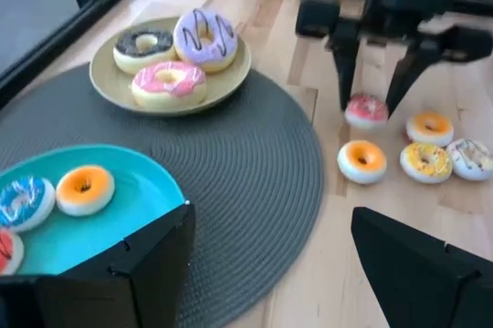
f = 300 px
Suppose two grippers wait at opposite side edges of the image. Which one, left or right, has the longer reach to the teal plate @ column 68, row 240? -> right
Suppose the image is mirrored so that its left and right trade places. Is the beige plate @ column 111, row 81 then on the left or right side? -> right
In the camera image, which side of the small pink sprinkled donut @ column 168, row 87, left or right, is the one farther from the gripper? -> left
Poking the tiny orange donut @ column 361, row 155 so it moves toward the image's vertical centre line: left or right side? -> right
An arm moving in from the image's left side grabs the first object it reaches horizontally. Which is it, the small pink sprinkled donut @ column 168, row 87 or the tiny orange donut @ column 361, row 155? -> the small pink sprinkled donut
